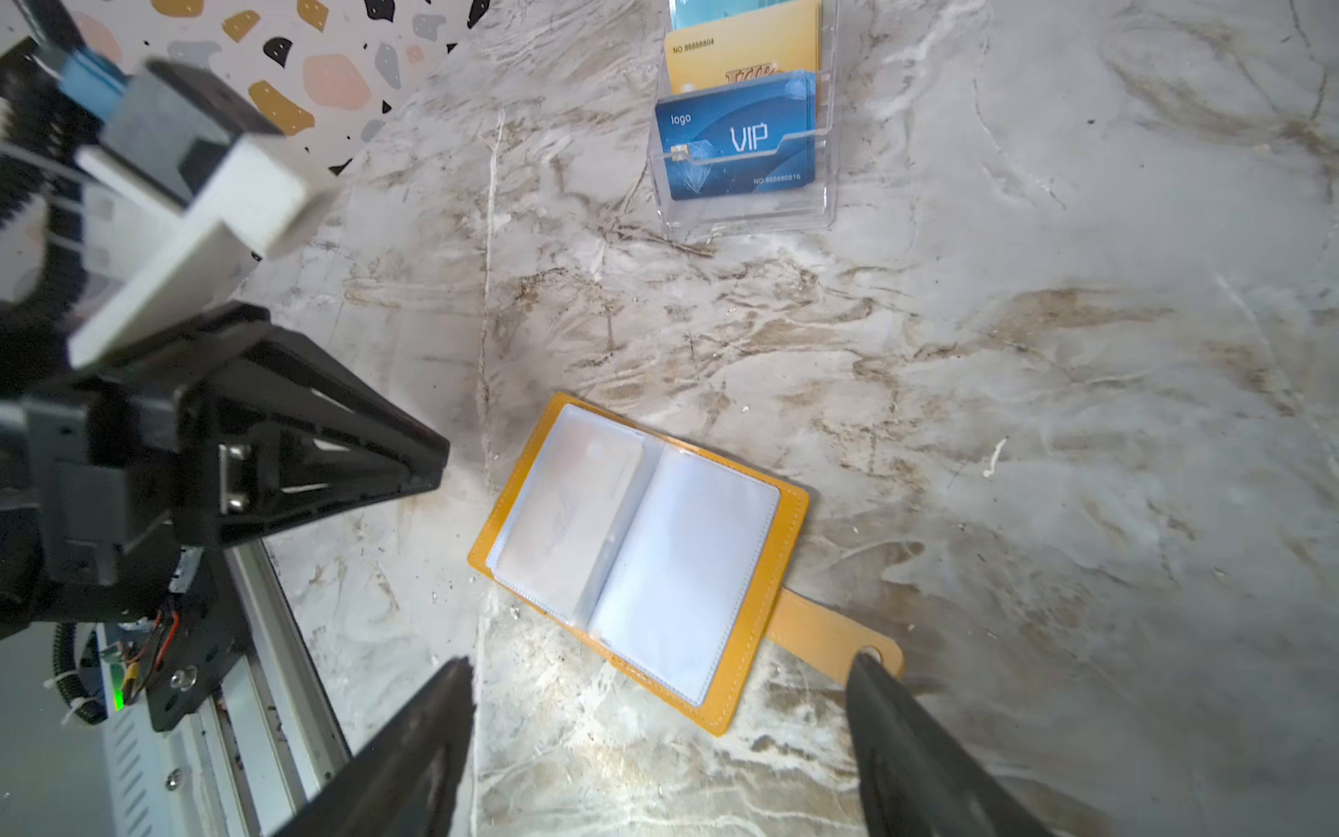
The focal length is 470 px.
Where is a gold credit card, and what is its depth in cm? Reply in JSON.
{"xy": [764, 42], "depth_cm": 25.9}
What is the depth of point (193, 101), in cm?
12.8
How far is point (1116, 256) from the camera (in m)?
0.214
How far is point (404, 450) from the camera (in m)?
0.198
